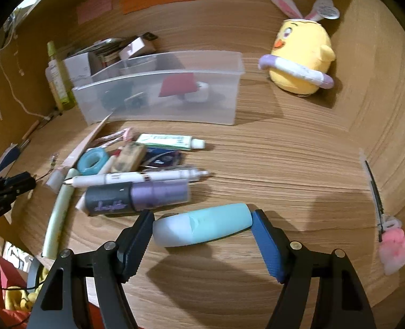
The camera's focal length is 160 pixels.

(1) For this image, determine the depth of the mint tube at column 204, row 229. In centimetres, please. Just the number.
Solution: 10.3
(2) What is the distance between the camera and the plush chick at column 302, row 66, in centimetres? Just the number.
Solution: 20.1
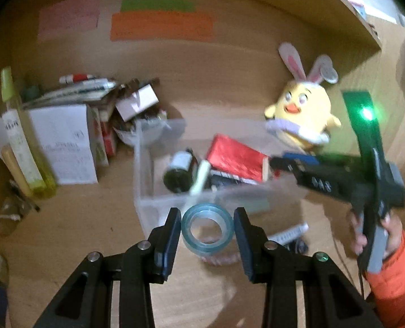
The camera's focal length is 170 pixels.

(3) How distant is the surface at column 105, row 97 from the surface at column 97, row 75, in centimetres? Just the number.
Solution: 11.6
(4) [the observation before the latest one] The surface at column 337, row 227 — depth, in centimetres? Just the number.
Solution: 10.4
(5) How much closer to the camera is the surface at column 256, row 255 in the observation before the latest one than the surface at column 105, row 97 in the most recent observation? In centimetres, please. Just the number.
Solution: 11.8
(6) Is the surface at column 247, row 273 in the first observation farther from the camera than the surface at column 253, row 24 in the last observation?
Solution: no
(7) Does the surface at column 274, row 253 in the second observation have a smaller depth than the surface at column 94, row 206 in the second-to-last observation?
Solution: yes
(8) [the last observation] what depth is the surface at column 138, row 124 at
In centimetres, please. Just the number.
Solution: 24.7
